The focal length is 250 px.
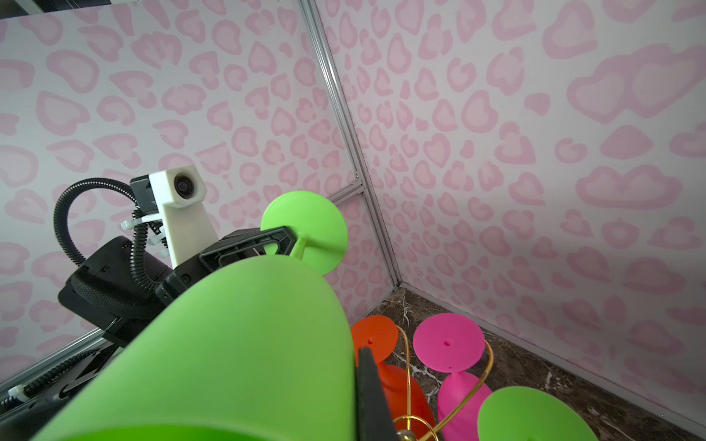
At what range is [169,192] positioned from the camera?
20.5 cm

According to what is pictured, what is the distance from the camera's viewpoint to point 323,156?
77.2 centimetres

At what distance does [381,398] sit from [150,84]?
73.8cm

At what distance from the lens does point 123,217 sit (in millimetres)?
550

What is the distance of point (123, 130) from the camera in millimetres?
534

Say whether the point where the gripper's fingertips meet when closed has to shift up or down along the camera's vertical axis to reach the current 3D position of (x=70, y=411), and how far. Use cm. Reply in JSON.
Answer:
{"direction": "up", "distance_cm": 1.7}

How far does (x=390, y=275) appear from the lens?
3.172 feet

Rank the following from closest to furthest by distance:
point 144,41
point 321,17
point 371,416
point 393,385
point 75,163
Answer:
point 371,416, point 393,385, point 75,163, point 144,41, point 321,17

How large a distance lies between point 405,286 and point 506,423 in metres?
0.754

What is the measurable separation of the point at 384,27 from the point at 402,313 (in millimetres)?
738

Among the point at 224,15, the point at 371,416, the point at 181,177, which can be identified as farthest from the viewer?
the point at 224,15

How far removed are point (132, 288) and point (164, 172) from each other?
0.373 feet

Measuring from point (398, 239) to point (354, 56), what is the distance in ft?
1.767

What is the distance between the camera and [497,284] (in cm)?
60.6

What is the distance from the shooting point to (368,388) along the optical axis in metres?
0.071

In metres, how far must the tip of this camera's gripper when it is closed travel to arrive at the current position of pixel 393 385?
0.289

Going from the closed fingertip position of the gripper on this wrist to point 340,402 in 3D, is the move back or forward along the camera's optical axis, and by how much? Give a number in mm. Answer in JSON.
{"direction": "back", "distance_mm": 29}

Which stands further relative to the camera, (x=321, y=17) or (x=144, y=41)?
(x=321, y=17)

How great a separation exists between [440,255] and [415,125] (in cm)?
35.3

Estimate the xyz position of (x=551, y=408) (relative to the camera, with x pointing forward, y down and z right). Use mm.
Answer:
(192, 136, 156)

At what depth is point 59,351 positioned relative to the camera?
0.518 meters

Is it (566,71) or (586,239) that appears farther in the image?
(586,239)

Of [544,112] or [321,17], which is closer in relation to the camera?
[544,112]

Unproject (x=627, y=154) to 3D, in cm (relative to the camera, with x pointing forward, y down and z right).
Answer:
(33.8, -8.7, 37.9)

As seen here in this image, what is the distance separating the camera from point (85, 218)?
0.518m

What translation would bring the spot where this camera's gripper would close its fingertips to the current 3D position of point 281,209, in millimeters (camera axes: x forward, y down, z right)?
(106, -60, -55)

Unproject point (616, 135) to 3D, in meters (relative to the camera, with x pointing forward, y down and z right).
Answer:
(0.339, -0.112, 0.364)
